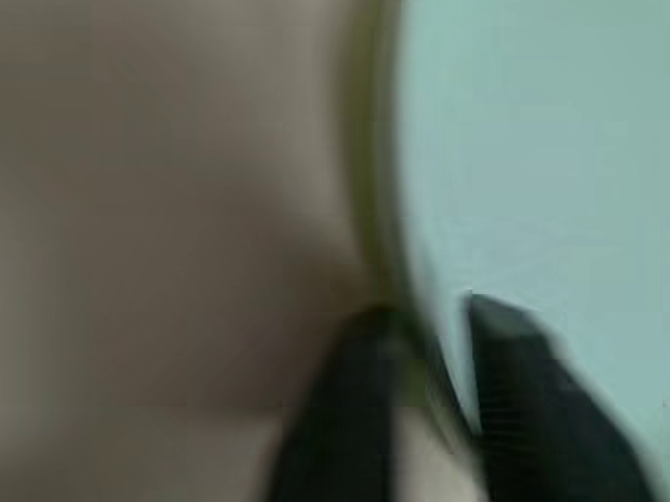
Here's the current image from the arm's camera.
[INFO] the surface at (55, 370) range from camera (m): 0.075
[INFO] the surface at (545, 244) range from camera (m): 0.125
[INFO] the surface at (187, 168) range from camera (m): 0.089
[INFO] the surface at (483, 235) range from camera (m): 0.111
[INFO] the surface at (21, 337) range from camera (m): 0.074
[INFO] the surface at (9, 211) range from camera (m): 0.075
